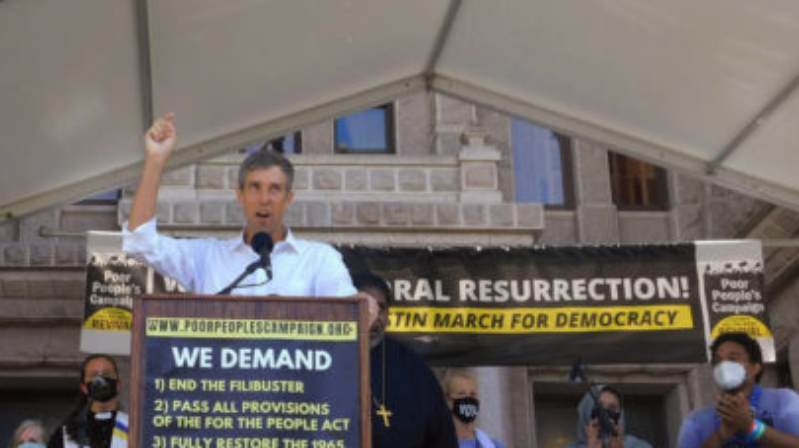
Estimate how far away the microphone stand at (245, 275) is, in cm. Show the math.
Edge pixels: (218, 295), (269, 258)
True size parallel to the image plane ≈ 21.7 cm
Apparent size = sqrt((269 - 218)^2 + (295 - 258)^2) = 63 px
Focal length ≈ 1180 px
Distance = focal length * true size / apparent size = 1180 * 21.7 / 63 = 406.4 cm
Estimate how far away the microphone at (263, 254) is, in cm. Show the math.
Edge pixels: (259, 231), (271, 278)
True size parallel to the image plane ≈ 16.9 cm
Apparent size = sqrt((271 - 259)^2 + (278 - 231)^2) = 49 px
Distance = focal length * true size / apparent size = 1180 * 16.9 / 49 = 407.0 cm
